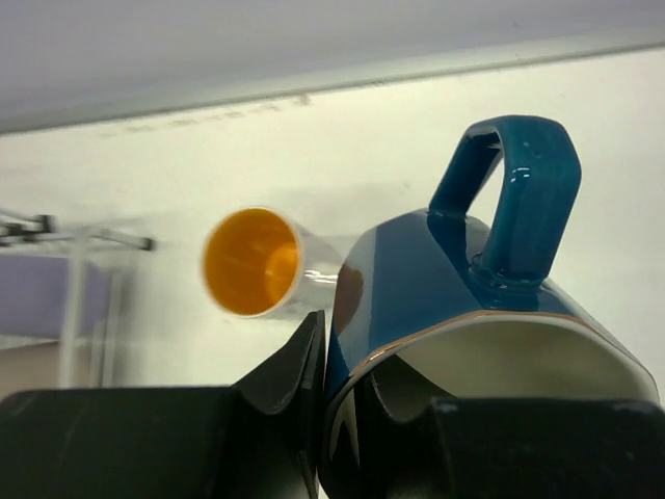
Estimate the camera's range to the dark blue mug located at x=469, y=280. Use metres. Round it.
Approx. 0.10 metres

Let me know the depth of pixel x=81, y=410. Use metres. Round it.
Approx. 0.03 metres

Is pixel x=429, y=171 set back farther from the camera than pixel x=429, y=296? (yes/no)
Yes

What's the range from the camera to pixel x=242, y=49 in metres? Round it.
Approx. 0.44 metres

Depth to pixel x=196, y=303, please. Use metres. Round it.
Approx. 0.45 metres

